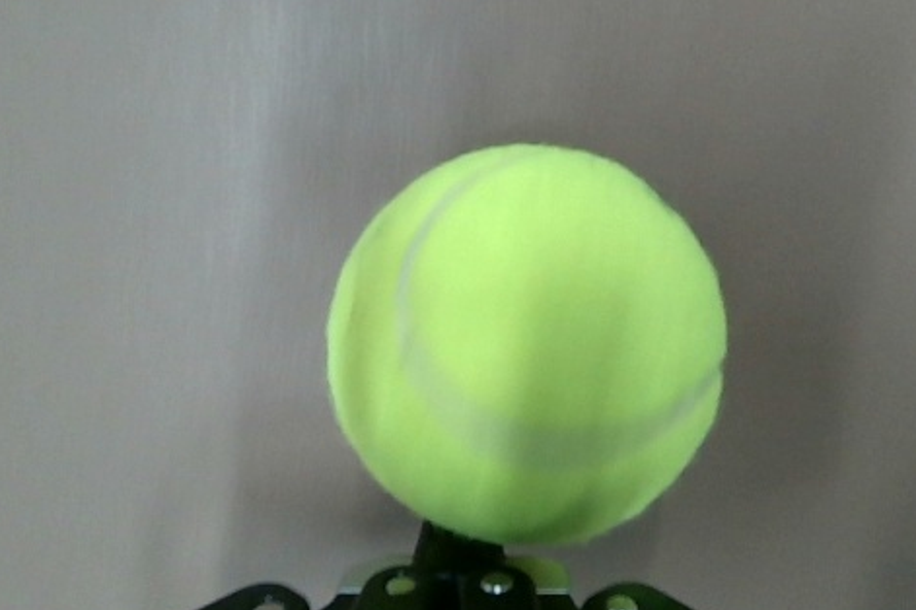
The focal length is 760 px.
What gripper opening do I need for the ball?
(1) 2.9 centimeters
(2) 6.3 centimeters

(2)

